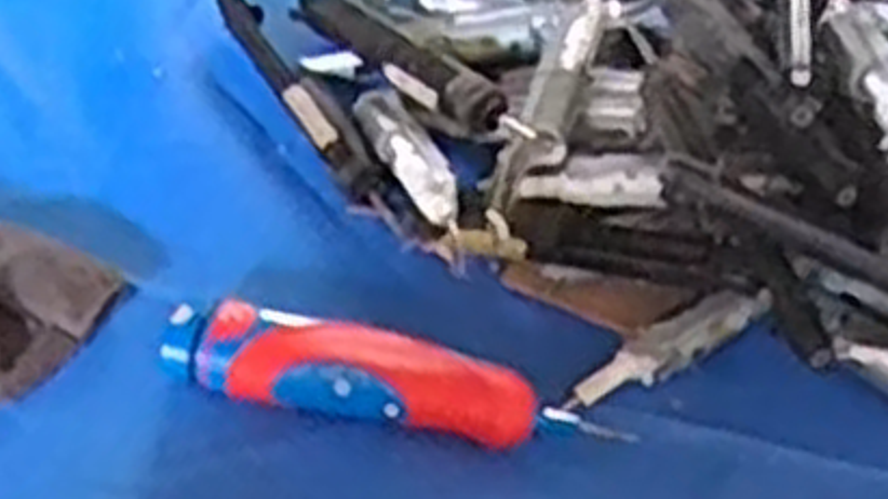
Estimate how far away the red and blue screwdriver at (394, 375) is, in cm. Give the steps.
Edge pixels: (159, 347), (631, 438)
Real size parallel to the image plane ≈ 16.4 cm
Size in pixels = √((631 - 159)² + (438 - 347)²) = 481 px
Focal length ≈ 1590 px
Distance from the camera = focal length · real size / size in pixels = 1590 · 16.4 / 481 = 54.2 cm
